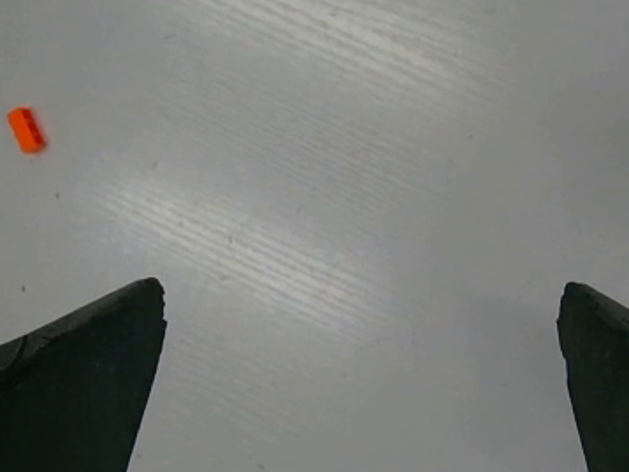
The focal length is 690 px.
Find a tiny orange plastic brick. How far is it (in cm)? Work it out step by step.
Location: (23, 120)
Endpoints: (17, 107), (36, 151)
Size in pixels = sqrt((36 - 17)**2 + (151 - 107)**2) = 48 px
Real size ~ 2.6 cm
Distance from the camera = focal length * real size / size in pixels = 690 * 2.6 / 48 = 37.4 cm
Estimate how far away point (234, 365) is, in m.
0.36
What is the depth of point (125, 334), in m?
0.13
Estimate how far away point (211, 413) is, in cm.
36.4
